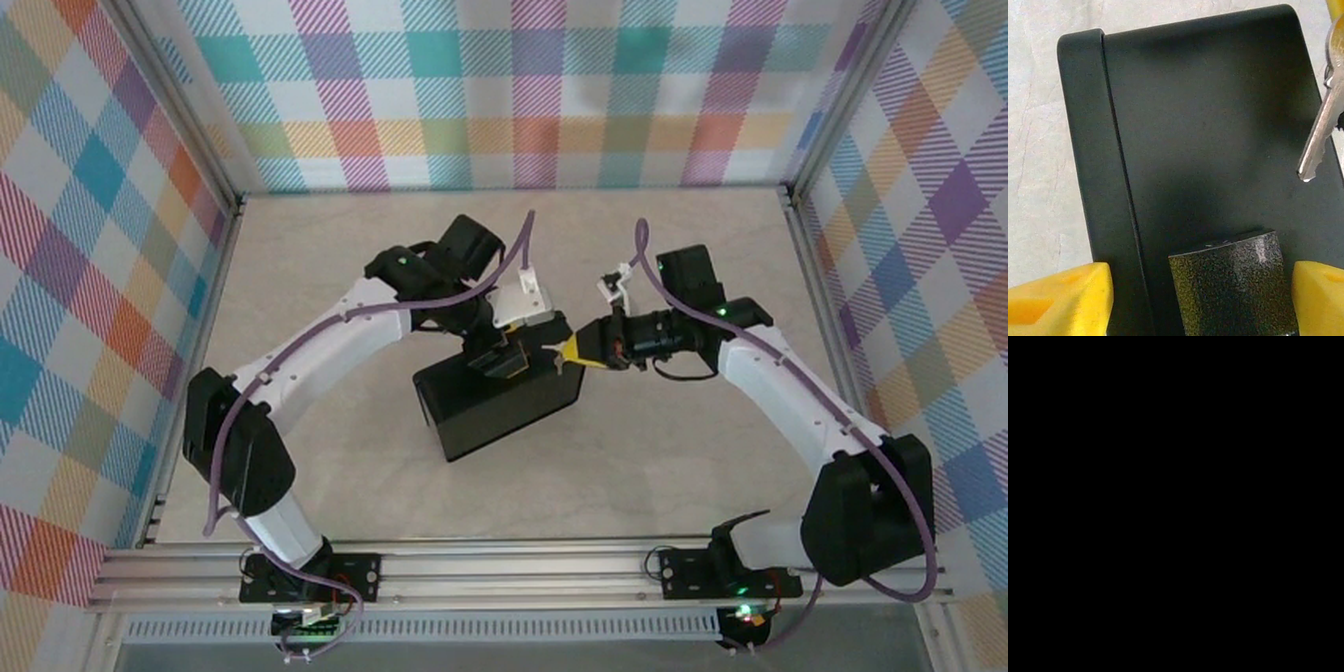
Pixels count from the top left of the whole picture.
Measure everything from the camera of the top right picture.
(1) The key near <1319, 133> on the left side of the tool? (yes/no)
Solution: No
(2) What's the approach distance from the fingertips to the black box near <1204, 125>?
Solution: Close to 3.0cm.
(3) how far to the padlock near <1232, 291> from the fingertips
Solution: Around 1.1cm, I'd say.
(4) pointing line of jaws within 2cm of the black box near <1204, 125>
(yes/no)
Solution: No
